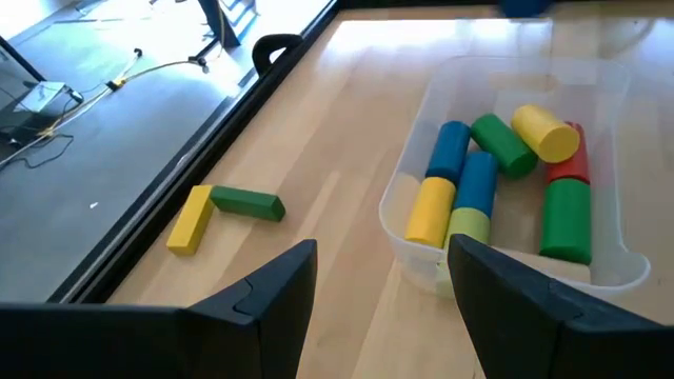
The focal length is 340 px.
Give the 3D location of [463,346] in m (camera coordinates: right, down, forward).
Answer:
(0.084, 0.105, 0.230)

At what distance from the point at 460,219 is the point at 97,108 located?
119.02 inches

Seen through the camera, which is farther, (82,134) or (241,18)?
(241,18)

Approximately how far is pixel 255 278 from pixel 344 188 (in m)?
0.272

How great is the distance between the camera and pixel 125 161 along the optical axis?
2.009 metres

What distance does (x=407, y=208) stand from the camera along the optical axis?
0.287m

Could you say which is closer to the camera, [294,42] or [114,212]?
[294,42]

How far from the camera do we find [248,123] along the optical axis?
17.58 inches

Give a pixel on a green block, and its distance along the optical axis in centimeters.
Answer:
(245,202), 32.8 centimeters

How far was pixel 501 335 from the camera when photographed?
2.94 inches

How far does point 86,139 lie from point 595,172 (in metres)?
2.782

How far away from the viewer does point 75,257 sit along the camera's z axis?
158.6cm

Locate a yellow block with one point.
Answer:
(190, 219)

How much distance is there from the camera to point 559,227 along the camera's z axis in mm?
235

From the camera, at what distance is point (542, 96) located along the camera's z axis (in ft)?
1.075

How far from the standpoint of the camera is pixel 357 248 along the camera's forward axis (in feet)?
0.969

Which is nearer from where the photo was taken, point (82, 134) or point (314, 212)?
point (314, 212)

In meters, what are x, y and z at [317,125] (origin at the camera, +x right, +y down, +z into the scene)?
(-0.027, -0.081, 0.414)

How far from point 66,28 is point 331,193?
4.785 metres
